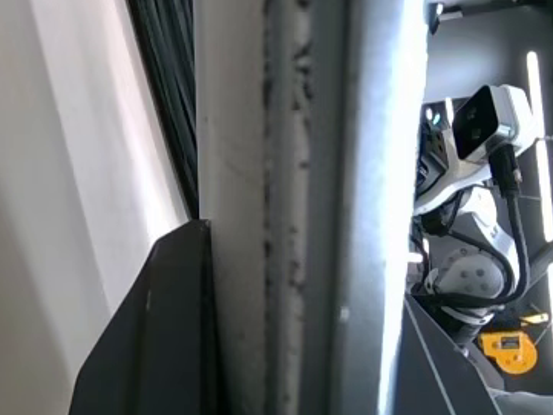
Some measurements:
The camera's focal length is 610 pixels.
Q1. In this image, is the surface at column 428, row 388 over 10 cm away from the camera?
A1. No

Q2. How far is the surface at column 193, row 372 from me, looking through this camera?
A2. Approx. 6.5 cm

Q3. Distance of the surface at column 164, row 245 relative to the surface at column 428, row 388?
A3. Approx. 3.6 cm

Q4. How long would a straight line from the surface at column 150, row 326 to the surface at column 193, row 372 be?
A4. Approx. 0.8 cm

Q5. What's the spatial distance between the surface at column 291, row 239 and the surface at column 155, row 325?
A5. Approx. 2.2 cm

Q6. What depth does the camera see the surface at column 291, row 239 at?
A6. Approx. 5.7 cm

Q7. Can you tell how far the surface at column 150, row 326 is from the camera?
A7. Approx. 6.8 cm

